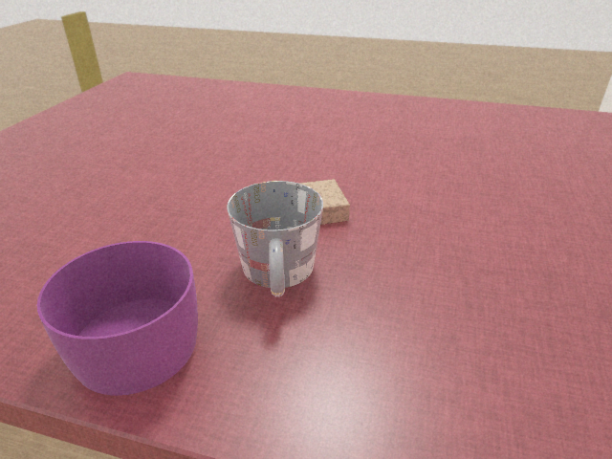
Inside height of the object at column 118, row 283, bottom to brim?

5 cm

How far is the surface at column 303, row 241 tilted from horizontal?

83 degrees

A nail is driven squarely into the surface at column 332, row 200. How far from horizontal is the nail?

90 degrees

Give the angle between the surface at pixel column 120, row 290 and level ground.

83 degrees

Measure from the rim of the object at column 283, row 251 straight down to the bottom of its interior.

6 cm

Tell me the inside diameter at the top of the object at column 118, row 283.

9 cm

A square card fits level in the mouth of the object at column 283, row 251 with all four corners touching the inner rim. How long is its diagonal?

7 cm

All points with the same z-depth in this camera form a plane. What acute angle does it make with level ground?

56 degrees

